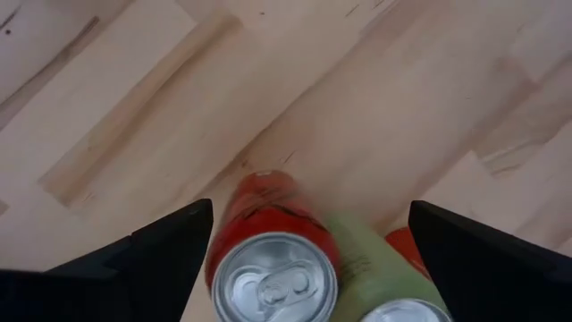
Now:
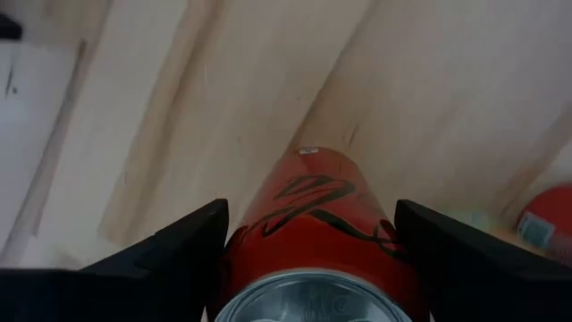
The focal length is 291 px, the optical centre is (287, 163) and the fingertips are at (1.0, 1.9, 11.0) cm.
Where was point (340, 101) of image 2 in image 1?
[285, 133]
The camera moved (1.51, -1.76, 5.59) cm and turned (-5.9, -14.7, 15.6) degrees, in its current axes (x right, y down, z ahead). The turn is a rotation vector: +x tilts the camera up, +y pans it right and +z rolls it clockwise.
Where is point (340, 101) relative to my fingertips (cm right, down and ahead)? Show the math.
In image 1: (285, 133)
Lens distortion: small
With the camera's turn undone = (285, 133) rotated by (5.9, 14.7, -15.6) degrees = (348, 92)
Parallax in y = 92 - 101 = -9 px, too small to triangulate
Depth by eye: about 17.5 cm
Right of the camera = (x - centre x) * depth / focal length = (340 - 287) * 17.5 / 291 = 3.2 cm
Down from the camera = (y - centre y) * depth / focal length = (101 - 163) * 17.5 / 291 = -3.7 cm
Offset = (right, down, depth) - fingertips = (3.2, -3.7, 17.5) - (1.0, 1.9, 11.0) = (2.2, -5.6, 6.5) cm
Between the fingers? no
